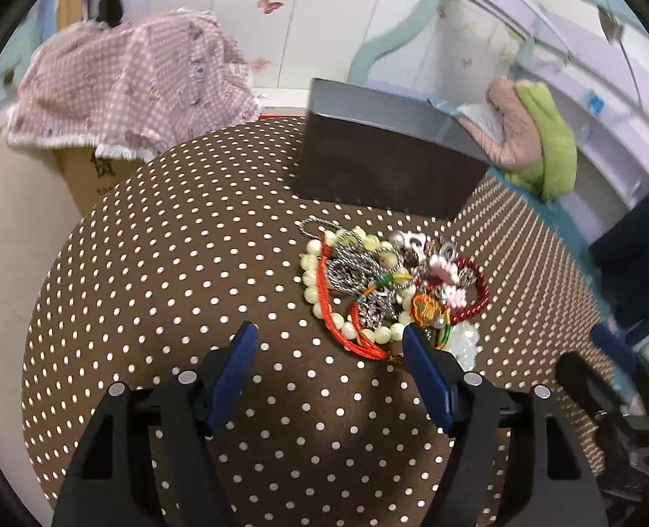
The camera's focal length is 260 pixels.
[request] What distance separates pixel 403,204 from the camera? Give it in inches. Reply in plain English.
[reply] Roughly 7.7 inches.
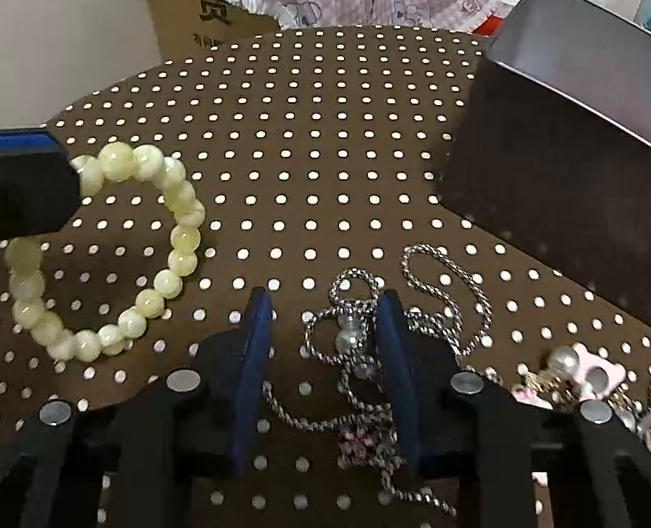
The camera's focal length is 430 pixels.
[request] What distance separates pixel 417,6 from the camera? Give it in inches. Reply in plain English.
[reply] Roughly 35.5 inches.
